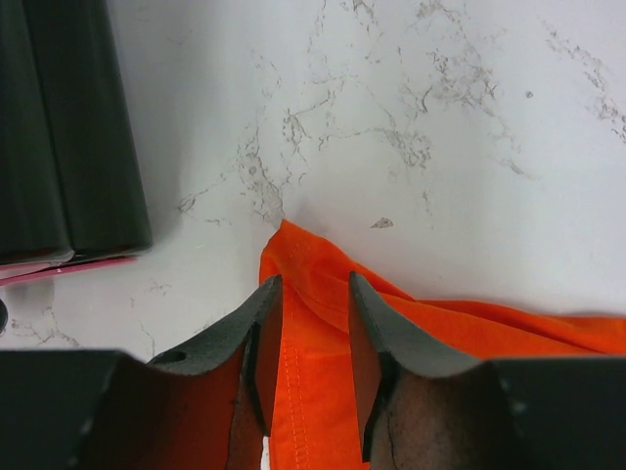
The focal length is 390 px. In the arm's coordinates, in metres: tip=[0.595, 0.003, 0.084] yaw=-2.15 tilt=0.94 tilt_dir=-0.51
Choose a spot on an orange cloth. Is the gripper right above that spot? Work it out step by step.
Orange cloth: at (314, 430)
Where the gripper would land: (324, 278)
Gap right in the image ≈ -0.007 m
Gap up in the image ≈ -0.083 m
Image right, in the arm's axes = (cos(yaw), sin(yaw)) = (cos(-2.15), sin(-2.15)) = (-0.547, -0.837)
Image up, in the arm's axes = (-sin(yaw), cos(yaw)) = (0.837, -0.547)
Move = gap right * image right + gap up * image up = -0.007 * (-0.547, -0.837) + (-0.083) * (0.837, -0.547) = (-0.066, 0.051) m
Target = tip + move = (0.595, 0.003) + (-0.066, 0.051) = (0.529, 0.054) m
Length of the move = sqrt((-0.066)^2 + 0.051^2) = 0.083 m
Lined up (within 0.02 m)? 0.083 >= 0.02, so no
